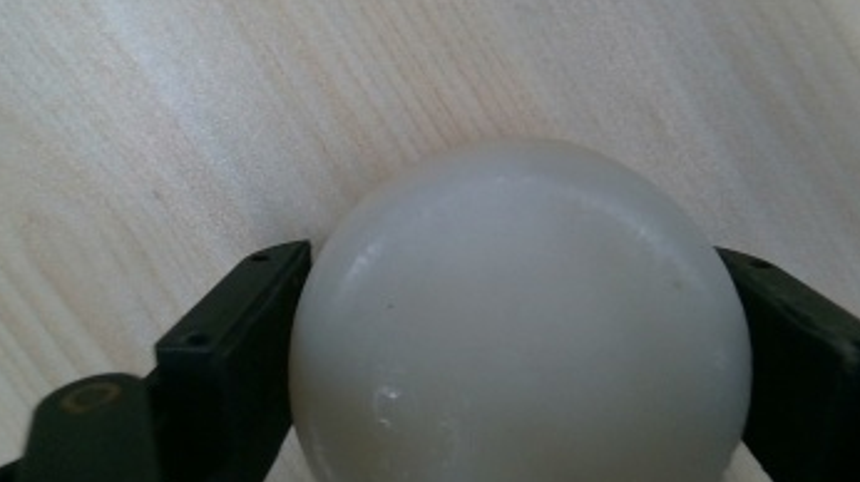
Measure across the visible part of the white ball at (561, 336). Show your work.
True size ~ 6.2 cm
Edges: (294, 336), (746, 336)
Size in the image = 746 - 294 = 452 px
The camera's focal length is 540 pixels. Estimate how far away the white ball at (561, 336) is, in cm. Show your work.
Depth = focal length * true size / size in the image = 540 * 6.2 / 452 = 7.4 cm
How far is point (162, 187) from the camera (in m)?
0.102
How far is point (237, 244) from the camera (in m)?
0.104
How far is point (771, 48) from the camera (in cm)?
10.0
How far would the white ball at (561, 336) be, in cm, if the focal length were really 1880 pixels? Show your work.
Depth = focal length * true size / size in the image = 1880 * 6.2 / 452 = 25.8 cm
